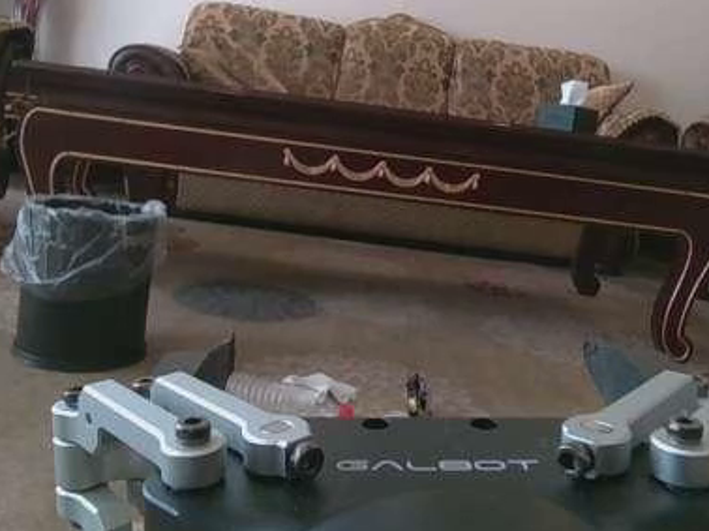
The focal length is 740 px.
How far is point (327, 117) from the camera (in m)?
1.632
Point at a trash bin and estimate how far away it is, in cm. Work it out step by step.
Pixel: (81, 256)
Edge pixels: (16, 280), (149, 288)
Size in pixels = sqrt((149 - 16)^2 + (288 - 280)^2) = 133 px
Actual size: about 20.9 cm
Distance from the camera = focal length * actual size / size in pixels = 740 * 20.9 / 133 = 116.3 cm
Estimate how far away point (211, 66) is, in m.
2.912
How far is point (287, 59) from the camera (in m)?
3.372
